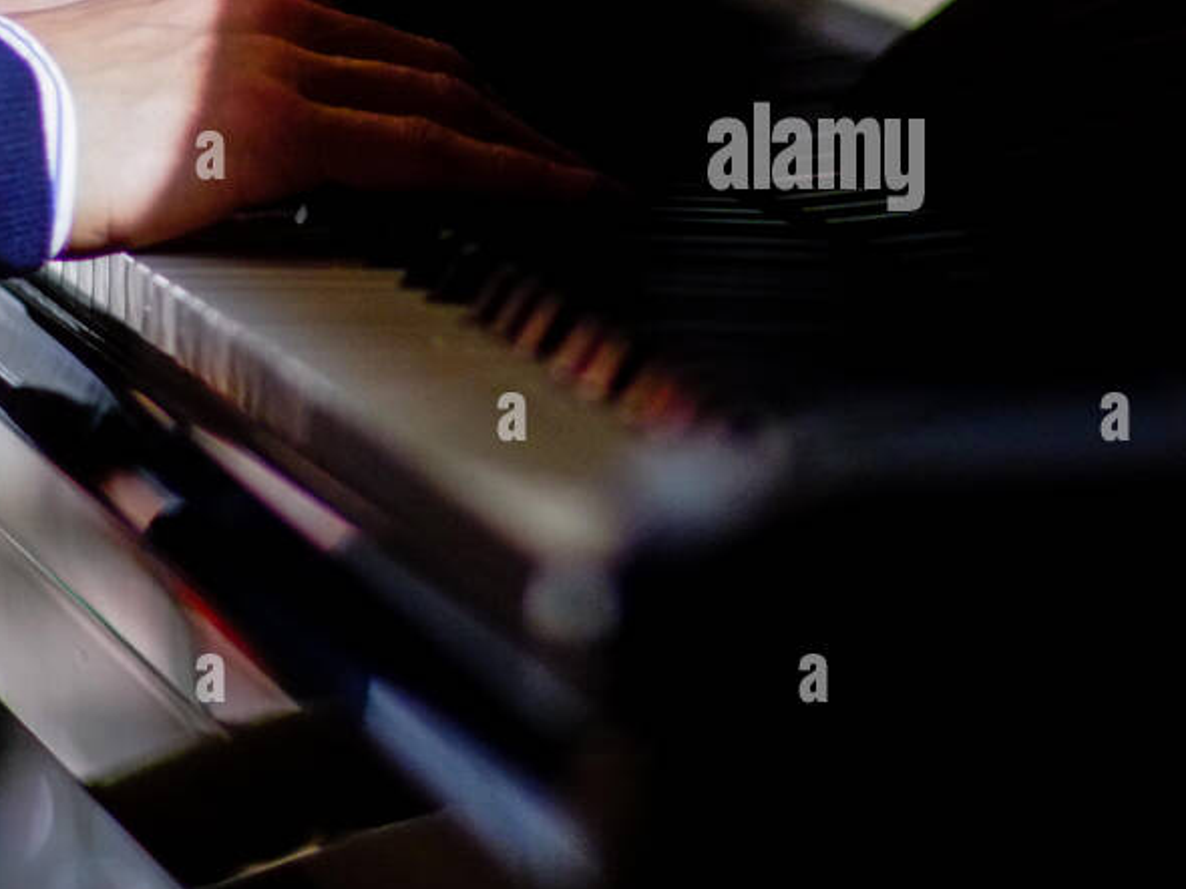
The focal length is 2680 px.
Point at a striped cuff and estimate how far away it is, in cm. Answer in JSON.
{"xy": [55, 117], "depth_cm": 88.8}
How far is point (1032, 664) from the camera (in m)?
0.72
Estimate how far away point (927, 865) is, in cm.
72.6
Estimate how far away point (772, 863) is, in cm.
71.0
